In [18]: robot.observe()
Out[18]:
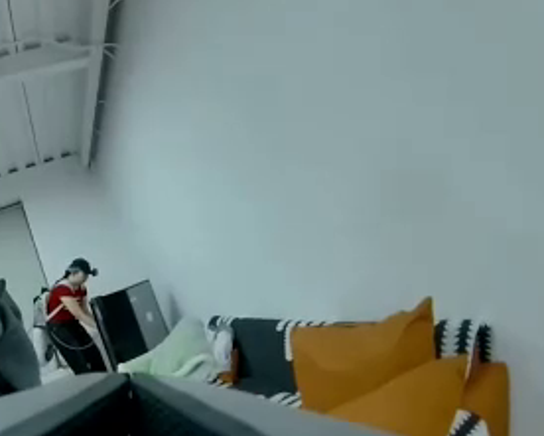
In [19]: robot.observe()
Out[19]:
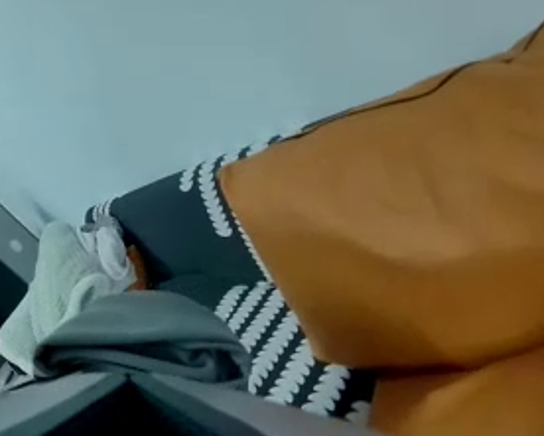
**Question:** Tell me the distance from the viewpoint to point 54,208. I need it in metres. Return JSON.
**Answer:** {"result_m": 1.15}

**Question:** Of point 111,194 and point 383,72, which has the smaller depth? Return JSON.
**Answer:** {"result": "point 383,72"}

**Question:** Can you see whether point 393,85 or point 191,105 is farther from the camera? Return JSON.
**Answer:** {"result": "point 191,105"}

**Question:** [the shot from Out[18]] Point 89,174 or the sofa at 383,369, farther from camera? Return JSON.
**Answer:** {"result": "point 89,174"}

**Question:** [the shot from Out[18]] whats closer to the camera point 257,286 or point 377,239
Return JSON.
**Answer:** {"result": "point 377,239"}

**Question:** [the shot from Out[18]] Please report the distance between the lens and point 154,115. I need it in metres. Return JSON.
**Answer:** {"result_m": 1.61}

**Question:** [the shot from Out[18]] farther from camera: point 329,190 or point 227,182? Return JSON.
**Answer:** {"result": "point 227,182"}

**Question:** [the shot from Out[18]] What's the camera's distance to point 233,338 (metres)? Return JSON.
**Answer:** {"result_m": 1.47}

